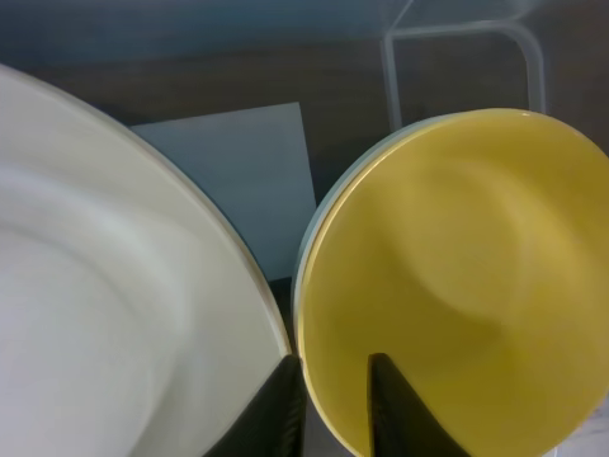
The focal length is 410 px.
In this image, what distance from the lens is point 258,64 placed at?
165mm

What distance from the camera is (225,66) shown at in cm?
16.4

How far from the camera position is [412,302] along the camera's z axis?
162mm

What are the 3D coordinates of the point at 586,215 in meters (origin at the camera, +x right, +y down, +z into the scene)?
(0.099, -0.005, 0.135)

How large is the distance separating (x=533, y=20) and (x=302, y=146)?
125 mm

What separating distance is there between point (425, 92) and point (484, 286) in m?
0.088

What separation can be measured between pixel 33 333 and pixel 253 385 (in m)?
0.077

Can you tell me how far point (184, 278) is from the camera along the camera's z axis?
132mm

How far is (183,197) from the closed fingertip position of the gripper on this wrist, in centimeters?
5.7

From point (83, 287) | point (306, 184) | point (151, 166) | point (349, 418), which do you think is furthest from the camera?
point (306, 184)

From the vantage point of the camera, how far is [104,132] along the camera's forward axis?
99 millimetres

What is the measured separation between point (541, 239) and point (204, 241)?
124 millimetres

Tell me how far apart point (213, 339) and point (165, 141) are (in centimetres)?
7.9

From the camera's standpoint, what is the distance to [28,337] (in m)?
0.146

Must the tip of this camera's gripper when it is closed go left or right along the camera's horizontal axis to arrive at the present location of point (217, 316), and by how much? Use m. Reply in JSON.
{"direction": "left", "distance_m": 0.034}

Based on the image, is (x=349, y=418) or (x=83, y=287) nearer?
(x=349, y=418)

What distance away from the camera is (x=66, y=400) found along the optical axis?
15.1 centimetres

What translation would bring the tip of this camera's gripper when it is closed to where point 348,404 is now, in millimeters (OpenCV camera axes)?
(7, 22, 35)

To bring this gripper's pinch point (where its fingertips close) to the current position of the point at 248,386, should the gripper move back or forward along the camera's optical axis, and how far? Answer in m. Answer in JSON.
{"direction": "forward", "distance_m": 0.040}

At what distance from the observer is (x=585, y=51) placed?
0.623 feet

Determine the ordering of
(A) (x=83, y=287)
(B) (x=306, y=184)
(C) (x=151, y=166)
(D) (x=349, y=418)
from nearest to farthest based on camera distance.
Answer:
(C) (x=151, y=166), (D) (x=349, y=418), (A) (x=83, y=287), (B) (x=306, y=184)

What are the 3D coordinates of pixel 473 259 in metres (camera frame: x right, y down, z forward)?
(0.068, 0.013, 0.161)

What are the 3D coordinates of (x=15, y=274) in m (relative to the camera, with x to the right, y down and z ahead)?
(-0.093, 0.015, 0.142)

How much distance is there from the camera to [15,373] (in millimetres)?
147

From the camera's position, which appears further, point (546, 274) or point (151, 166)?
point (546, 274)

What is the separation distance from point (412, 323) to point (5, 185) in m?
0.144

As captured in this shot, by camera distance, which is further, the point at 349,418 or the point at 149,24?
the point at 149,24
